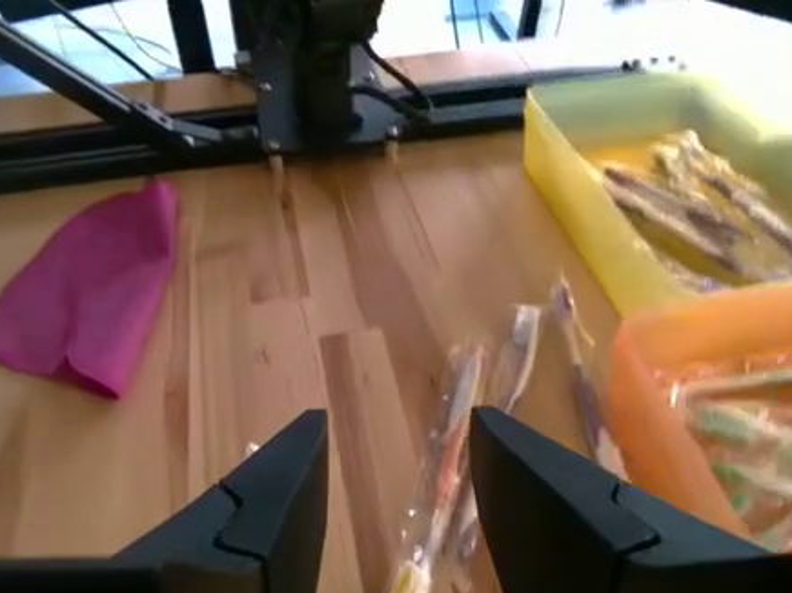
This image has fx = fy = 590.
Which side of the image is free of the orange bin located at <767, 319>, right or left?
left
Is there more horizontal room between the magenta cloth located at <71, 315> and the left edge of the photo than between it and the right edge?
no
